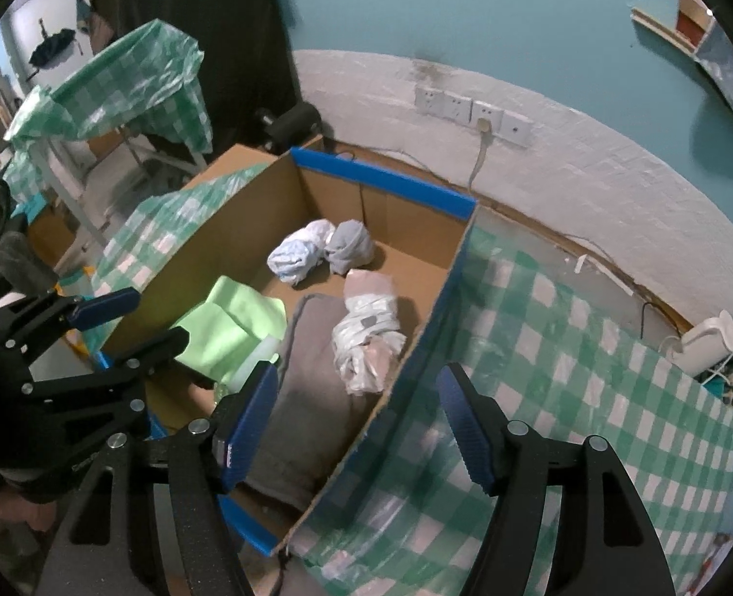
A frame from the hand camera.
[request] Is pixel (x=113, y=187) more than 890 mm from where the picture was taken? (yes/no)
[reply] Yes
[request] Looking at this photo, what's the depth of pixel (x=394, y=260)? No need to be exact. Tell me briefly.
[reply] It's 350 mm away.
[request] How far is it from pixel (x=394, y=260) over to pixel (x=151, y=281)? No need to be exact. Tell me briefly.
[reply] About 263 mm, straight-line.
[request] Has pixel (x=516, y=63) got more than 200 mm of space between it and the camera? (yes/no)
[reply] Yes
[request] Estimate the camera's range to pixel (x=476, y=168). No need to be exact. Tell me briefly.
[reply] The camera is 797 mm from pixel (x=476, y=168).
